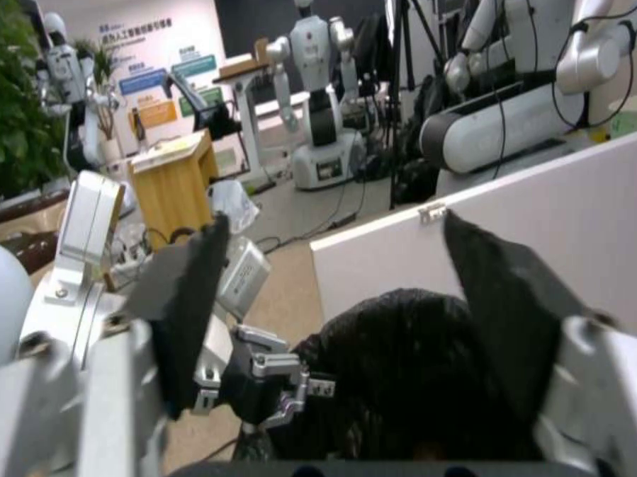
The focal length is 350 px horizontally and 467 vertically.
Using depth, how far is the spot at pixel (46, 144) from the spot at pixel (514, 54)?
3.15 m.
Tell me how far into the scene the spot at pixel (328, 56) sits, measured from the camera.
2.30 m.
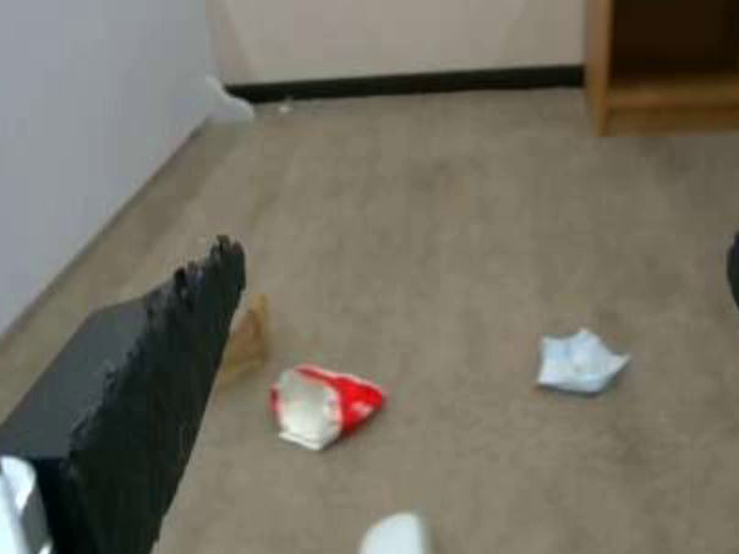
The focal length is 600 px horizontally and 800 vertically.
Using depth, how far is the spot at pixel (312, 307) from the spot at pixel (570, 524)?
0.55 m.
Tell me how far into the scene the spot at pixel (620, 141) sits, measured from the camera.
1.40 m.
